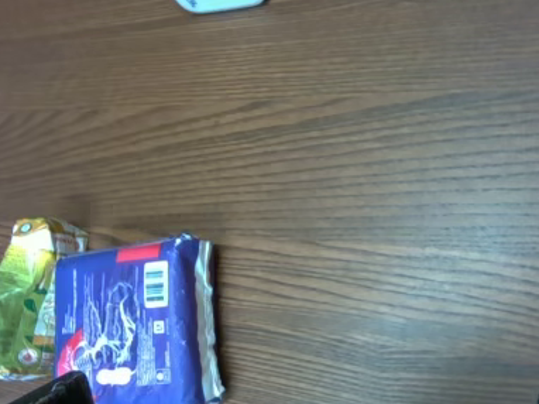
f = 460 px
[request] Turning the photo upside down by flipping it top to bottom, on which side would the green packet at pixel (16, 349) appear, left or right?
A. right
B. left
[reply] B
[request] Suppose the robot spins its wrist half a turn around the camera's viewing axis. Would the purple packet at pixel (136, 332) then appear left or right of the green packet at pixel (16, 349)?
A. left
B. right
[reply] A
